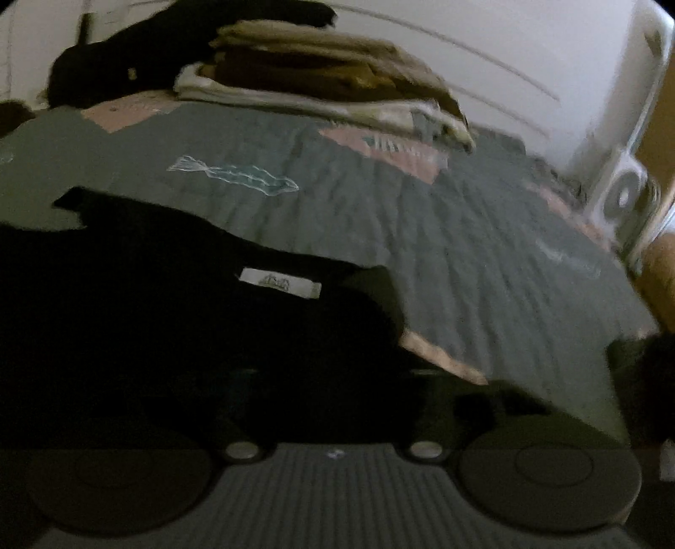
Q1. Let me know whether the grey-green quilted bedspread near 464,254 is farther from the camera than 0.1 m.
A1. yep

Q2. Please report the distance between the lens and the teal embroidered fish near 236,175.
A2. 0.337 m

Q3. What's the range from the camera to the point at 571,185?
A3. 0.982 m

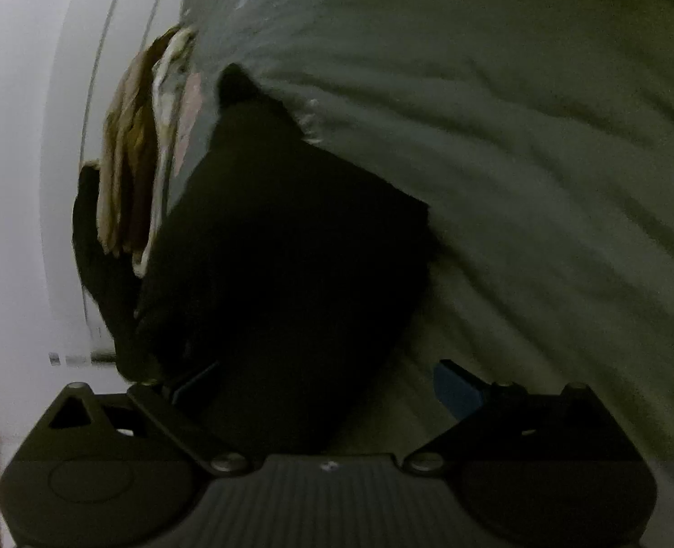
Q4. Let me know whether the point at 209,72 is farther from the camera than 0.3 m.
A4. yep

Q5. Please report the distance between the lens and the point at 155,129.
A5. 0.712 m

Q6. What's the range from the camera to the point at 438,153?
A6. 0.139 m

